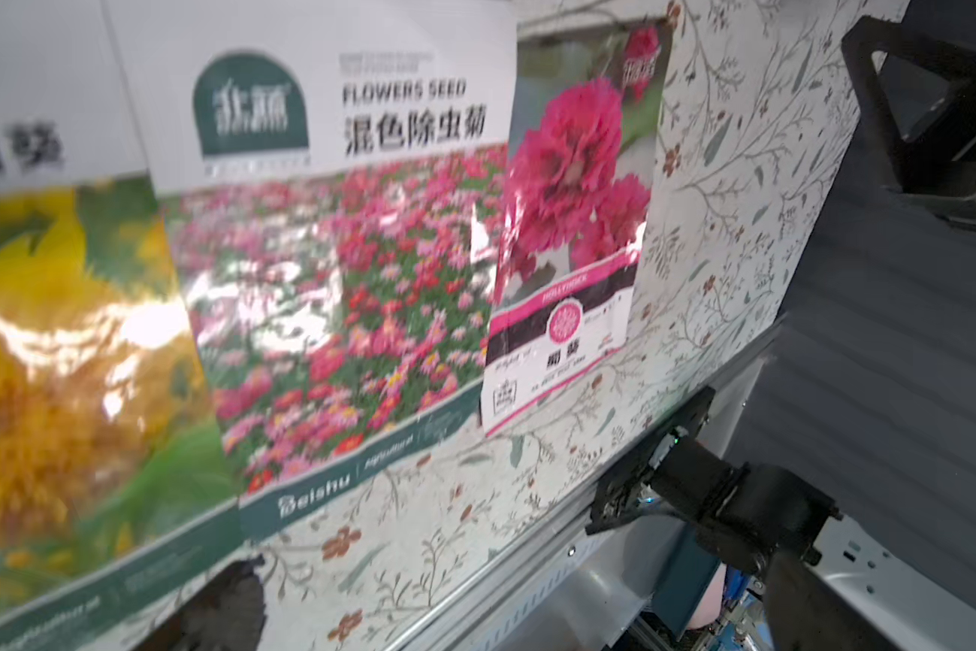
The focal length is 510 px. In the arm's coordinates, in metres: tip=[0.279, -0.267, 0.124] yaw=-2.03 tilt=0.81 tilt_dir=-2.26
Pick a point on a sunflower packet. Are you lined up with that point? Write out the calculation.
Sunflower packet: pixel (10, 476)
Where the gripper would land, going straight down: (260, 328)
Offset right in the image ≈ -0.063 m
Offset up in the image ≈ -0.008 m
Image right, in the arm's axes = (cos(yaw), sin(yaw)) = (cos(-2.03), sin(-2.03)) = (-0.443, -0.896)
Image up, in the arm's axes = (-sin(yaw), cos(yaw)) = (0.896, -0.443)
Move = offset right × image right + offset up × image up = -0.063 × (-0.443, -0.896) + (-0.008) × (0.896, -0.443) = (0.021, 0.060) m
New position = tip + move = (0.279, -0.267) + (0.021, 0.060) = (0.300, -0.207) m
Distance to move = √(0.021² + 0.060²) = 0.064 m
Lined up (within 0.02 m)? 0.064 ≥ 0.02, so no
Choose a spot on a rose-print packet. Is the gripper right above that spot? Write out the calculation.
Rose-print packet: pixel (591, 75)
Where the gripper would land, going straight down: (260, 328)
Offset right in the image ≈ 0.142 m
Offset up in the image ≈ 0.045 m
Image right, in the arm's axes = (cos(yaw), sin(yaw)) = (cos(-2.03), sin(-2.03)) = (-0.443, -0.896)
Image up, in the arm's axes = (-sin(yaw), cos(yaw)) = (0.896, -0.443)
Move = offset right × image right + offset up × image up = 0.142 × (-0.443, -0.896) + 0.045 × (0.896, -0.443) = (-0.023, -0.147) m
New position = tip + move = (0.279, -0.267) + (-0.023, -0.147) = (0.256, -0.414) m
Distance to move = √((-0.023)² + (-0.147)²) = 0.149 m
Lined up (within 0.02 m)? 0.149 ≥ 0.02, so no
